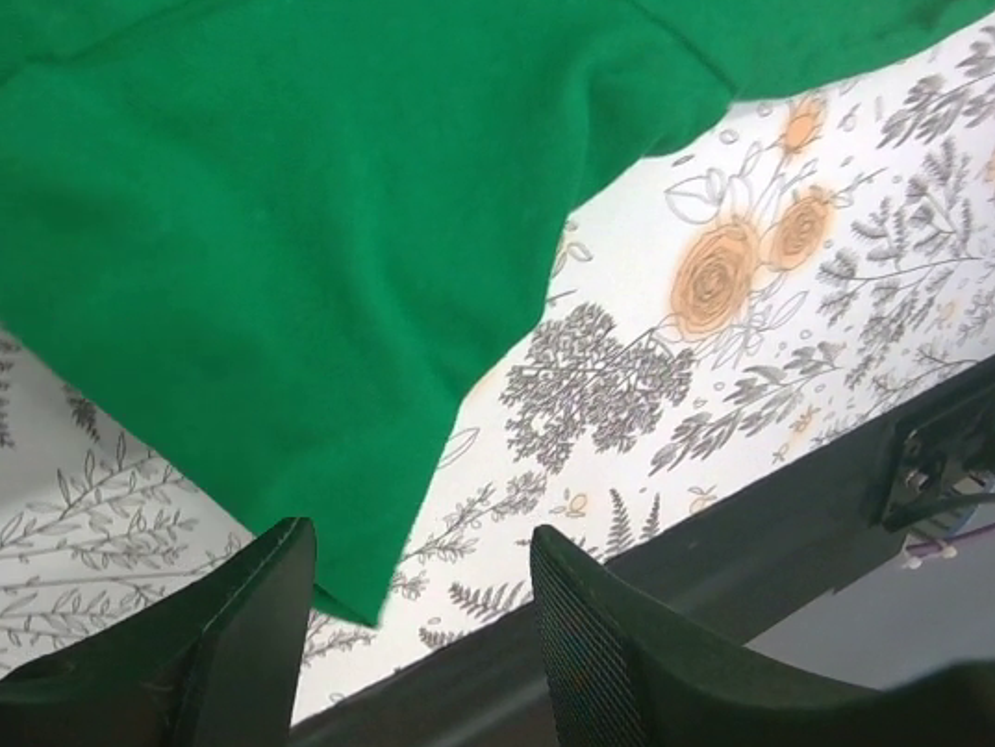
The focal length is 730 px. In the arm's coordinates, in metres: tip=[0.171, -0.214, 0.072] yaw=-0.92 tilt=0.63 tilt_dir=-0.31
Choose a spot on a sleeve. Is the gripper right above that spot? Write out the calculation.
Sleeve: at (773, 45)
Where the gripper would land: (331, 448)
Error right in the picture ≈ 0.137 m
Error up in the picture ≈ 0.088 m
Picture right, in the arm's axes = (cos(yaw), sin(yaw)) = (cos(-0.92), sin(-0.92)) = (0.606, -0.796)
Picture up, in the arm's axes = (-sin(yaw), cos(yaw)) = (0.796, 0.606)
Move = error right * picture right + error up * picture up = 0.137 * (0.606, -0.796) + 0.088 * (0.796, 0.606) = (0.153, -0.056) m
Target = tip + move = (0.171, -0.214) + (0.153, -0.056) = (0.324, -0.270) m
Length of the move = sqrt(0.153^2 + (-0.056)^2) = 0.163 m
Lined up (within 0.02 m)? 0.163 >= 0.02, so no
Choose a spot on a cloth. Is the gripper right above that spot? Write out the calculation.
Cloth: at (60, 147)
Where the gripper would land: (331, 448)
Error right in the picture ≈ -0.045 m
Error up in the picture ≈ 0.072 m
Picture right, in the arm's axes = (cos(yaw), sin(yaw)) = (cos(-0.92), sin(-0.92)) = (0.606, -0.796)
Picture up, in the arm's axes = (-sin(yaw), cos(yaw)) = (0.796, 0.606)
Move = error right * picture right + error up * picture up = -0.045 * (0.606, -0.796) + 0.072 * (0.796, 0.606) = (0.030, 0.079) m
Target = tip + move = (0.171, -0.214) + (0.030, 0.079) = (0.201, -0.135) m
Length of the move = sqrt(0.030^2 + 0.079^2) = 0.085 m
Lined up (within 0.02 m)? 0.085 >= 0.02, so no
